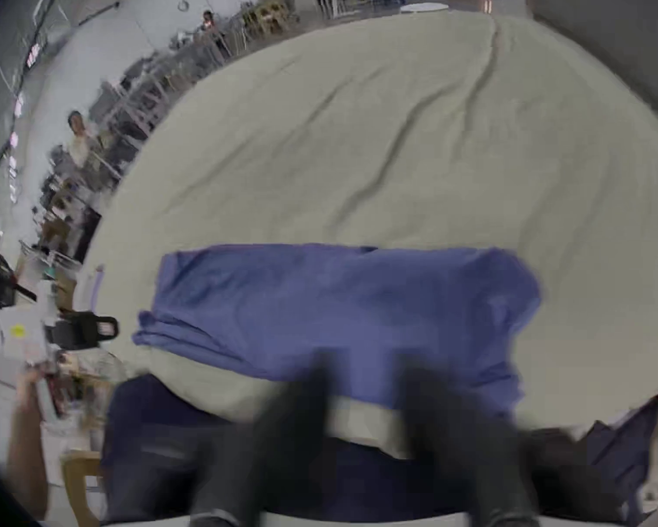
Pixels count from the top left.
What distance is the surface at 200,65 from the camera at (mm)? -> 3336 millimeters
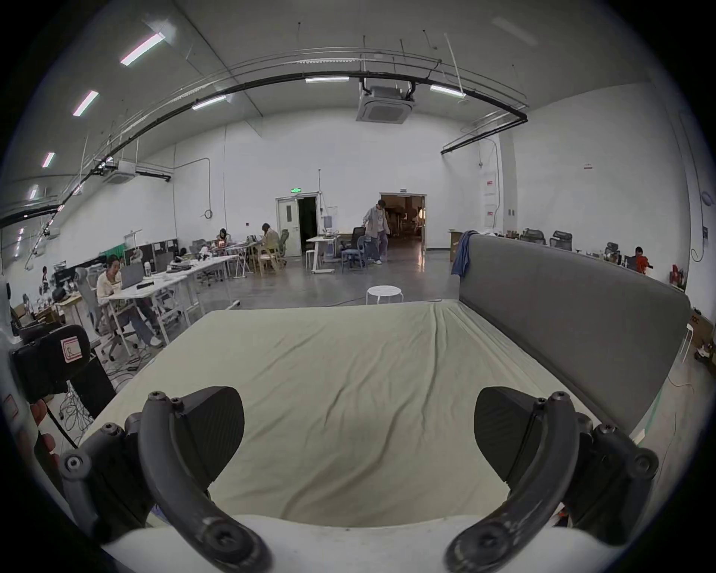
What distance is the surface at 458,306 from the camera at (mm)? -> 1400 millimeters
